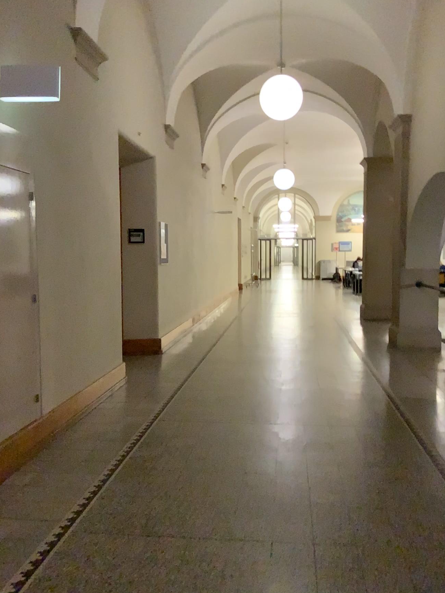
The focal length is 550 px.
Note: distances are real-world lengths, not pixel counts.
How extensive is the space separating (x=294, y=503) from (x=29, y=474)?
166cm

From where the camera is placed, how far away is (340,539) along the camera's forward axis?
2652mm

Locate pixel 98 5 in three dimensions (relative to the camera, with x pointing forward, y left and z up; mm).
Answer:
(4817, 1103, 2591)

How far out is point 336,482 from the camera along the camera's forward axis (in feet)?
10.8

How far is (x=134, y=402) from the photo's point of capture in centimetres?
496

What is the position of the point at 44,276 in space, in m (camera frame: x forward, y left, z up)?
(4.01, 1.30, 0.15)

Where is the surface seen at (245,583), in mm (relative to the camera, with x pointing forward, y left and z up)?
(2315, -97, -1196)

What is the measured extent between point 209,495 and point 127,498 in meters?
0.46

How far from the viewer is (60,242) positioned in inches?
172

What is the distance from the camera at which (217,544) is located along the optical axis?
261 centimetres

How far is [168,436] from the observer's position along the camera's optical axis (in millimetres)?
4096

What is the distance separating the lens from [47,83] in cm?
330

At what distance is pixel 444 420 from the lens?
435cm

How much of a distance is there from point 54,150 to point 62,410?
2041 millimetres

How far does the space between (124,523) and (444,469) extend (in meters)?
1.99

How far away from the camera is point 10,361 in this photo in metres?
3.51

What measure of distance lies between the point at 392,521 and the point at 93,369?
119 inches

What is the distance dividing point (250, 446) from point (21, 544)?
1.70m
